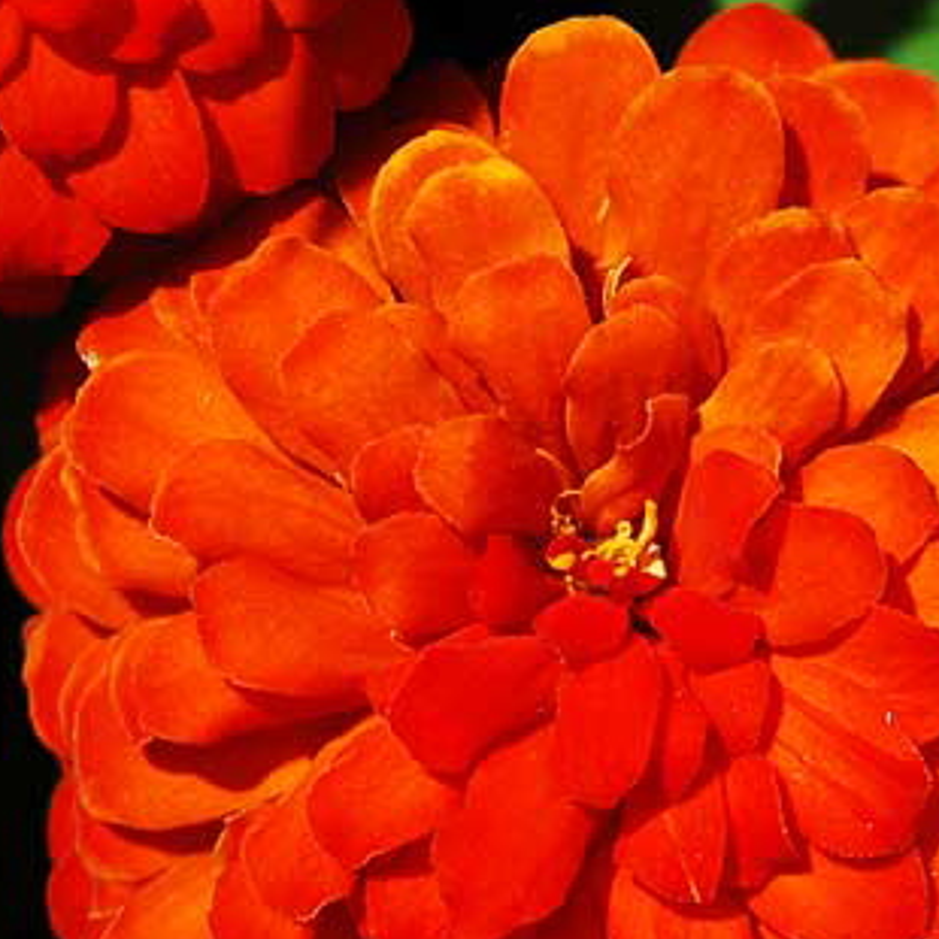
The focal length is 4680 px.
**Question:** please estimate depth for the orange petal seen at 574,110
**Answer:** 28.7 cm

